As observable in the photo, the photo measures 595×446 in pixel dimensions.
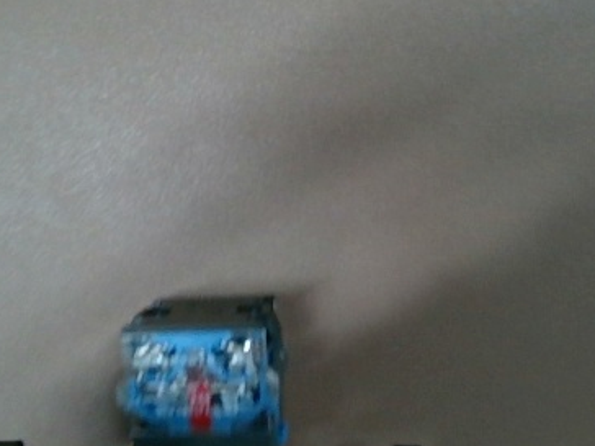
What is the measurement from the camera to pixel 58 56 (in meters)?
0.159

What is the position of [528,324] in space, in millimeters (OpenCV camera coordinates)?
(58, 26, 162)

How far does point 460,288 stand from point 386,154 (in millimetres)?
39

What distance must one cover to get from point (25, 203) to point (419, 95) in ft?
0.348

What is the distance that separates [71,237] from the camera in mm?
166

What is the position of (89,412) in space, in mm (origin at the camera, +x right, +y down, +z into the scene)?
(-59, 53, 174)

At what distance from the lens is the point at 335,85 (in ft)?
0.511

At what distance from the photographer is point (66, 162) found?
0.535ft

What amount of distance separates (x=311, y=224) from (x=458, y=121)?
0.044m

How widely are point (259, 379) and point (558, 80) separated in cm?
9.8

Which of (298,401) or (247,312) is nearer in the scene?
(247,312)

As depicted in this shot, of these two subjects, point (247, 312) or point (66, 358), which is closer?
point (247, 312)

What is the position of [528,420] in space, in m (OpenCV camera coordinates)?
(0.060, 0.051, 0.166)

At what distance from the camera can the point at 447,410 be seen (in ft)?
0.549

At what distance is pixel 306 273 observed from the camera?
0.164 m

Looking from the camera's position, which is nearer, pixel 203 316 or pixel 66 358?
pixel 203 316

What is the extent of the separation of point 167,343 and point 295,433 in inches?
2.21

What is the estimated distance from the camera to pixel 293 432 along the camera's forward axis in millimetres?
171

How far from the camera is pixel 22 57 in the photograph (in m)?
0.160

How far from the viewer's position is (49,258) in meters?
0.168
